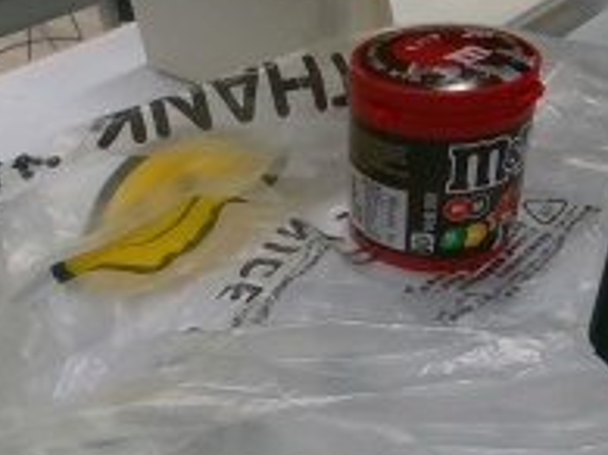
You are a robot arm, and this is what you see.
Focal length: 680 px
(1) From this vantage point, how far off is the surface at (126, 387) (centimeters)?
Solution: 21.0
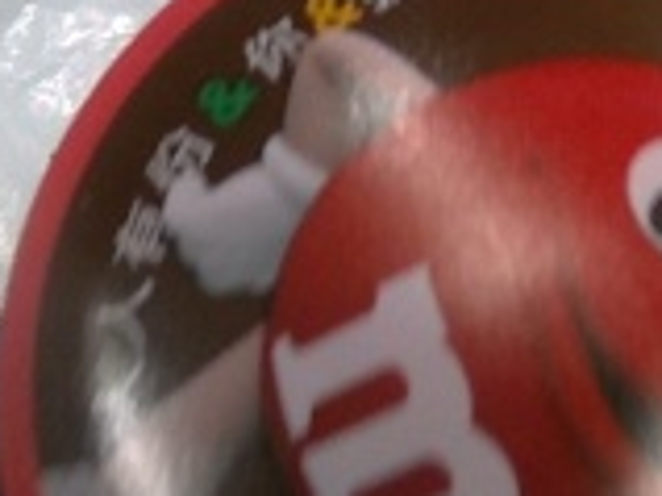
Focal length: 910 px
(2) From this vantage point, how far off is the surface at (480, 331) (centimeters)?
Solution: 4.8
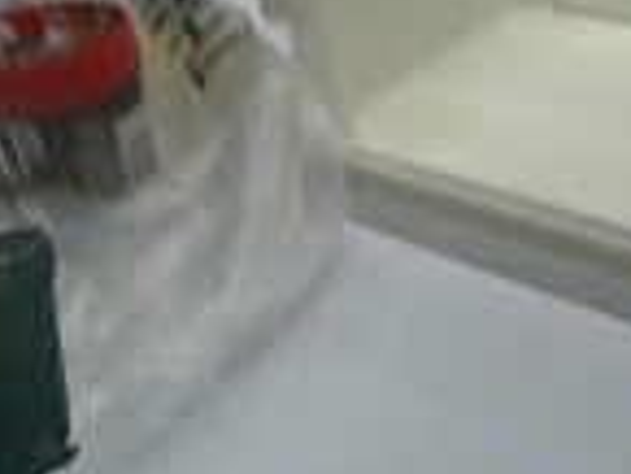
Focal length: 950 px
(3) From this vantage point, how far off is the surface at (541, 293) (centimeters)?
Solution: 28.7
